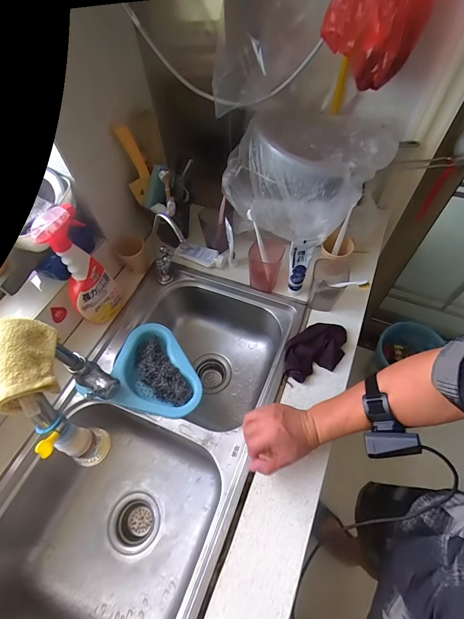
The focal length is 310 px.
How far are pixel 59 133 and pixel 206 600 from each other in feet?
2.865

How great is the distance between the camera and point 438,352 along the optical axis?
1.329 feet

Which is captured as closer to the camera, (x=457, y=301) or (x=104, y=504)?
(x=104, y=504)

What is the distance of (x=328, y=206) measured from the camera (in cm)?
67.5

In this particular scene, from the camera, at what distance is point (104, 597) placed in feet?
1.973

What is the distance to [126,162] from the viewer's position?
70.0 centimetres

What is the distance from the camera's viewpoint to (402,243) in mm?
1062

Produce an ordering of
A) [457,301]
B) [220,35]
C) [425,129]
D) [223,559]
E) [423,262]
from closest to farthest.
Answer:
[223,559], [220,35], [425,129], [423,262], [457,301]

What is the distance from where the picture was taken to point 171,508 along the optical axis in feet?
2.248

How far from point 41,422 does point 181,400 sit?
13.25 inches

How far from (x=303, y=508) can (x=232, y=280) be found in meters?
0.500

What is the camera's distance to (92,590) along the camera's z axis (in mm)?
608

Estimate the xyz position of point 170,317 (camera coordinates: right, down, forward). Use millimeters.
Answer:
(-169, 22, 849)

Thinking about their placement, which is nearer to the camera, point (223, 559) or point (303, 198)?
point (223, 559)

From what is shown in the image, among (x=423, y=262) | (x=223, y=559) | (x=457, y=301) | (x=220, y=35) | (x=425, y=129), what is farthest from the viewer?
(x=457, y=301)

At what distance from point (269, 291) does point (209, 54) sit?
0.521m

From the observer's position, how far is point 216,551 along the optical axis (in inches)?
19.35

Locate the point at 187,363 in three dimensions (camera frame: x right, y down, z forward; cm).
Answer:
(-9.8, 11.8, 67.2)

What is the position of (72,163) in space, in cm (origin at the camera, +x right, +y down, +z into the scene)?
(-34.6, -31.7, 66.9)

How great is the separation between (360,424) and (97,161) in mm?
728

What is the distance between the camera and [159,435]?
0.689 m

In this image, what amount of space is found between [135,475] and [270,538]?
37.0 centimetres

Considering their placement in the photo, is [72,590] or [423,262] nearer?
[72,590]
